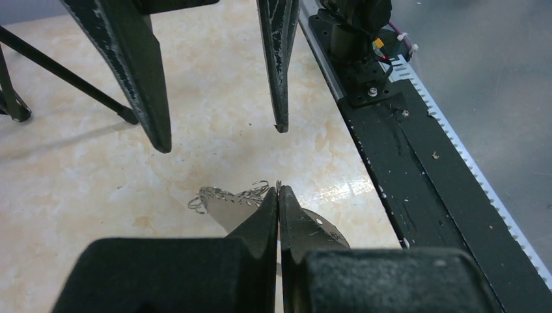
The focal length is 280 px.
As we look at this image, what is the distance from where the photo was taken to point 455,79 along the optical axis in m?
0.416

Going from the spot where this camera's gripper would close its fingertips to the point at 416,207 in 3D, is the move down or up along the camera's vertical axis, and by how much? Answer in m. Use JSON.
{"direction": "down", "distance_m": 0.040}

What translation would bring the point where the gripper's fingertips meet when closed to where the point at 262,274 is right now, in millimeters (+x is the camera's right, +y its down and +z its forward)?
(-3, 0, -103)

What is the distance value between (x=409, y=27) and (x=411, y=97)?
0.157m

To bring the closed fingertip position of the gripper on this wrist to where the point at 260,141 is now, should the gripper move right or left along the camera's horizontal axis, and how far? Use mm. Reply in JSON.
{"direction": "left", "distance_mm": 27}

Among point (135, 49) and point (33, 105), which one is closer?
point (135, 49)

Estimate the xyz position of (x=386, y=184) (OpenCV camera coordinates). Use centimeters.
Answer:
(12.9, 3.4, 34.1)

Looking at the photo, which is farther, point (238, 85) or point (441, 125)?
point (238, 85)

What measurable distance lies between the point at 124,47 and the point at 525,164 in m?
0.443

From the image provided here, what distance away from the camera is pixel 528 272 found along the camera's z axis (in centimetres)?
28.8

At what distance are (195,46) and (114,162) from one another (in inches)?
8.87

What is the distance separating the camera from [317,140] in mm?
374

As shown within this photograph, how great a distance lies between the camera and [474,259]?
0.297 m

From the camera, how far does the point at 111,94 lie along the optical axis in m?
0.418

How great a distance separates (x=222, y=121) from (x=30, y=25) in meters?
0.424

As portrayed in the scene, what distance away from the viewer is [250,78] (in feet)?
1.401

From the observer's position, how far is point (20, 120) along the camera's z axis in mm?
382

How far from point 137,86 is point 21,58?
0.522 metres

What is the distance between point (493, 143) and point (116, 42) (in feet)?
1.407

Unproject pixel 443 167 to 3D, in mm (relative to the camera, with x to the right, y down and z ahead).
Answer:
(201, 14, 345)

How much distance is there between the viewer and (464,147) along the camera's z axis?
1.186 ft

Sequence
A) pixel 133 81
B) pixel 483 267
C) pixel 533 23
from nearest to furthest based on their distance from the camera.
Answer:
pixel 133 81 → pixel 483 267 → pixel 533 23

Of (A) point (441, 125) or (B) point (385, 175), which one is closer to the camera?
(B) point (385, 175)

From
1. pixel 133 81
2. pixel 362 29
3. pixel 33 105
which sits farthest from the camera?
pixel 33 105

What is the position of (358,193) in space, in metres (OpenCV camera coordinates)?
(0.094, 0.044, 0.338)

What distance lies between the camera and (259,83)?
1.387 feet

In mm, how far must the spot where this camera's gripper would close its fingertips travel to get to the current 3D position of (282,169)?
205
